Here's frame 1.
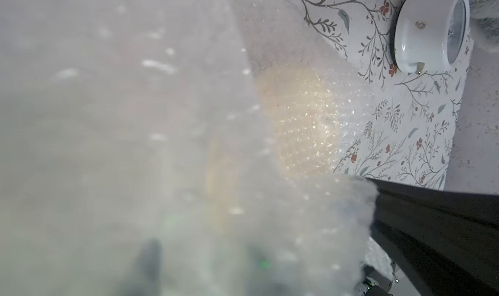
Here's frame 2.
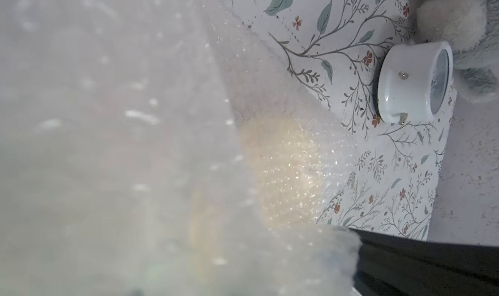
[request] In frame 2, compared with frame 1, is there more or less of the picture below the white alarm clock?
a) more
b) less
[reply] b
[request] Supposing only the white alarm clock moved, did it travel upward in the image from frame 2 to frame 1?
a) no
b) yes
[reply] b
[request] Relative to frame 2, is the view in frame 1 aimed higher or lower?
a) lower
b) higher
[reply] a
